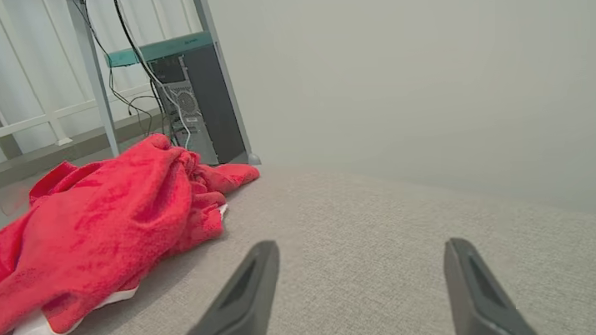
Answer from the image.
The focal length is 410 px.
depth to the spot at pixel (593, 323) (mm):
187
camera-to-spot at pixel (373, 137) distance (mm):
729
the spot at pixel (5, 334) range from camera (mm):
317
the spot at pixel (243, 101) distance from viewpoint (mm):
943
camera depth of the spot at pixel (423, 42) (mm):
595
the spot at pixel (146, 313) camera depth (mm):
289
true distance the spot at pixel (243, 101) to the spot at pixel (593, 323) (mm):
834
